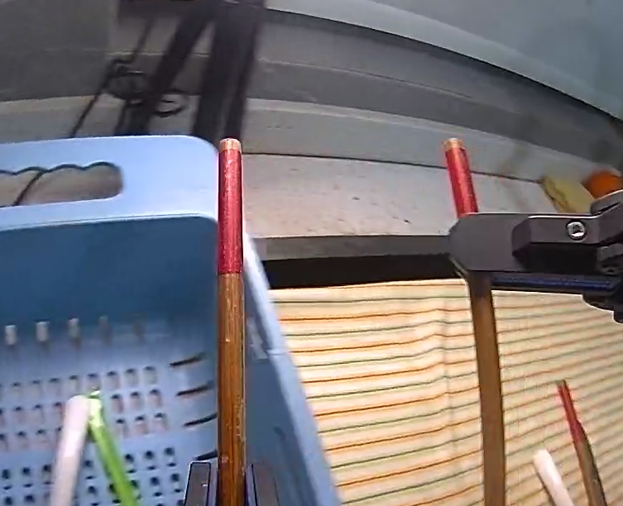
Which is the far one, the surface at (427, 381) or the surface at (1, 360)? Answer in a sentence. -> The more distant is the surface at (427, 381).
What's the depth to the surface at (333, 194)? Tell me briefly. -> Estimated at 16.9 inches.
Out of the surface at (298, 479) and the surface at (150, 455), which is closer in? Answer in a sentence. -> The surface at (298, 479) sits closer.
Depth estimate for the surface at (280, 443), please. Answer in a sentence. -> The depth is 7.6 inches.
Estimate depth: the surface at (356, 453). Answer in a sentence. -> I'd say 9.4 inches.
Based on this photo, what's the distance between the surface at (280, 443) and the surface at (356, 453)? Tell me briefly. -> 2.4 inches
